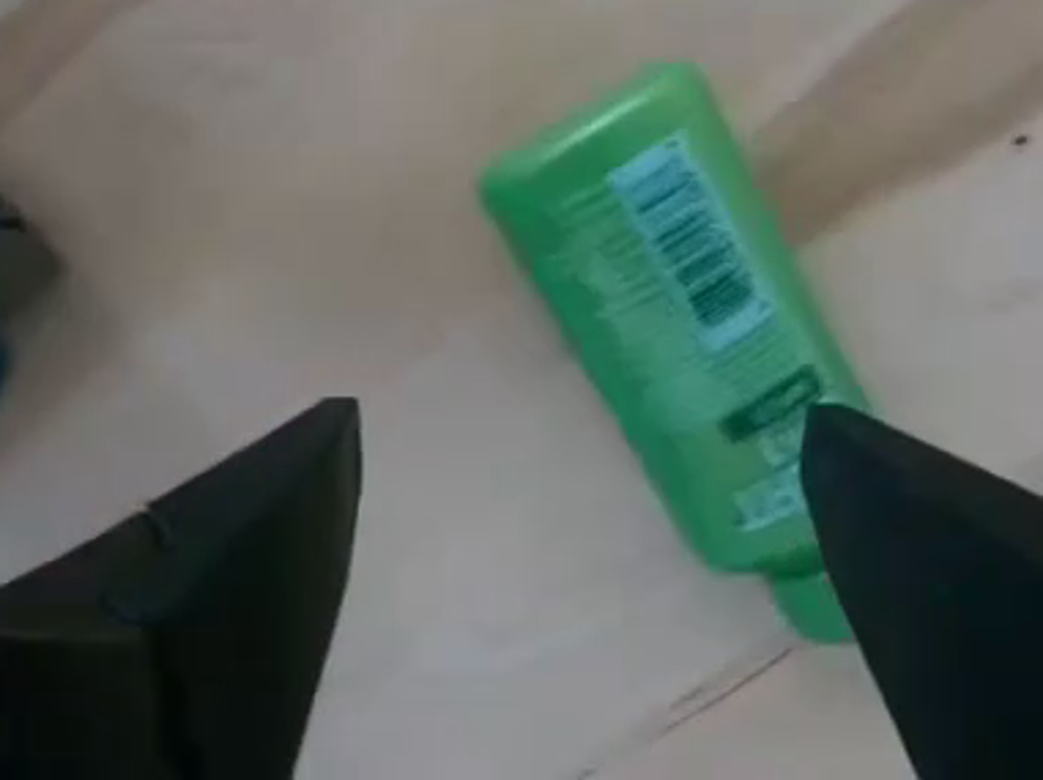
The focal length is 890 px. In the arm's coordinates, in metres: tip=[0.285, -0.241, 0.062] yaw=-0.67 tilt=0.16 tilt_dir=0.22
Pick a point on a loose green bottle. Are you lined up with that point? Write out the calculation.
Loose green bottle: at (688, 338)
Going straight down, the gripper lands at: (528, 347)
Error right in the image ≈ 0.020 m
Error up in the image ≈ 0.009 m
Image right, in the arm's axes = (cos(yaw), sin(yaw)) = (cos(-0.67), sin(-0.67)) = (0.784, -0.621)
Image up, in the arm's axes = (-sin(yaw), cos(yaw)) = (0.621, 0.784)
Move = error right × image right + error up × image up = 0.020 × (0.784, -0.621) + 0.009 × (0.621, 0.784) = (0.021, -0.005) m
Target = tip + move = (0.285, -0.241) + (0.021, -0.005) = (0.306, -0.246) m
Length of the move = √(0.021² + (-0.005)²) = 0.022 m
Lined up (within 0.02 m)? 0.022 ≥ 0.02, so no
